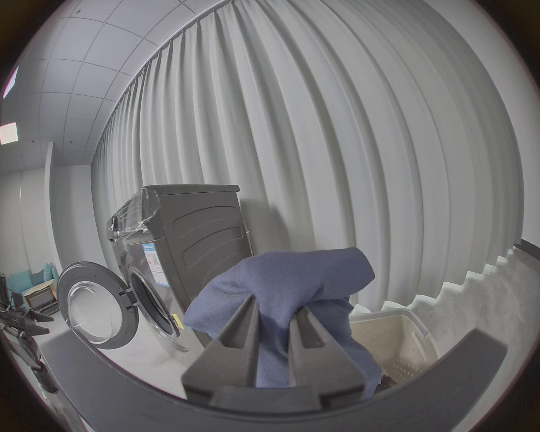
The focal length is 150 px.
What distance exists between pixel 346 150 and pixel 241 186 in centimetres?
55.3

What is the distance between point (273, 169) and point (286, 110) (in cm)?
35.9

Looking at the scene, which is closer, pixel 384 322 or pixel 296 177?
pixel 384 322

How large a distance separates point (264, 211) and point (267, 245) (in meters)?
0.186

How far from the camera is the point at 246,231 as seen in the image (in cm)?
64.8

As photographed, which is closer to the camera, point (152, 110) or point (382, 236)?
point (382, 236)

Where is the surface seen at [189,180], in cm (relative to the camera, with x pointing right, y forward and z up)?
(-53.6, 88.3, 23.3)

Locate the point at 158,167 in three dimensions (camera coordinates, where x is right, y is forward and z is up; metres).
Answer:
(-0.925, 0.990, 0.392)

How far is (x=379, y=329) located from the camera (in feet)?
1.056

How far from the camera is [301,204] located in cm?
72.8

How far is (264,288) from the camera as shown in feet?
0.259

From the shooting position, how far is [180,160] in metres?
0.871

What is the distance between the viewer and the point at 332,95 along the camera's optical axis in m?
0.557

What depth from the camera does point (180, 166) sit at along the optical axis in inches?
37.43

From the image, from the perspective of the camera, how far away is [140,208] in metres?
0.260

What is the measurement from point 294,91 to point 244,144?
0.391 m

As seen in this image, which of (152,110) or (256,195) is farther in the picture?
(152,110)

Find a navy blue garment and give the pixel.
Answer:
[292,282]
